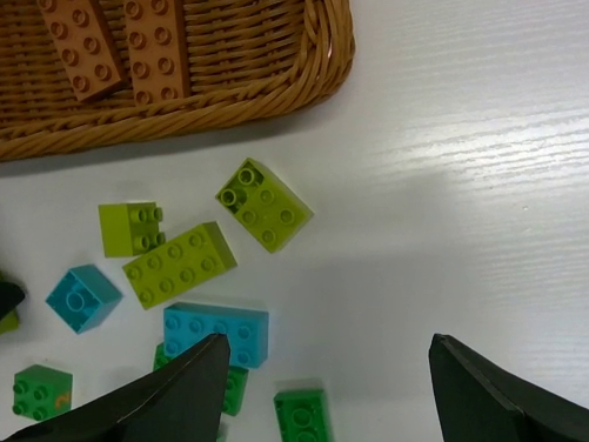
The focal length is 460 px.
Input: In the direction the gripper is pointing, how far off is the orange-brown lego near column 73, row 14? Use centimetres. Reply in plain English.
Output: Approximately 20cm.
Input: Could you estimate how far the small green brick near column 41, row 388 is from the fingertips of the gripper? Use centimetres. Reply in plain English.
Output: Distance is 27cm.
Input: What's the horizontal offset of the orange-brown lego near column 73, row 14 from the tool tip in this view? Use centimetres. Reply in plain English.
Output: Best guess: 15cm to the left.
